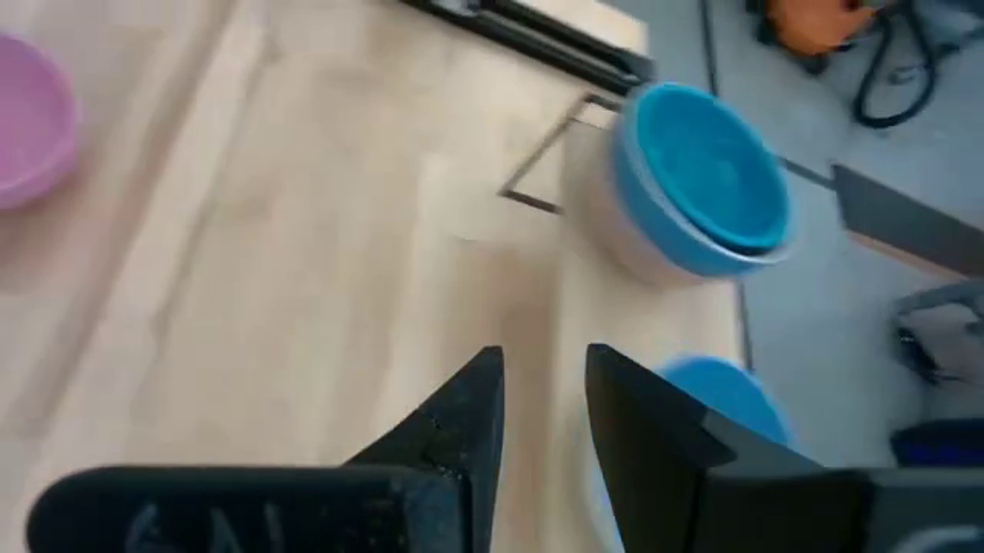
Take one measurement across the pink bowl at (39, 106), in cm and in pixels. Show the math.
Physical size ≈ 11.0 cm
Edge pixels: (39, 52), (39, 195)
Apparent size = 195 − 52 = 143 px
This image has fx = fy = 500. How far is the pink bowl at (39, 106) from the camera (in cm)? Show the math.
Distance = focal length × physical size / apparent size = 500 × 11.0 / 143 = 38.5 cm
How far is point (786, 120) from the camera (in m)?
2.590
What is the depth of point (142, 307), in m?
0.406
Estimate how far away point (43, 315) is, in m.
0.377
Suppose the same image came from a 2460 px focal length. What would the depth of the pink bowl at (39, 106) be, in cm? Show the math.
Distance = focal length × physical size / apparent size = 2460 × 11.0 / 143 = 189.2 cm
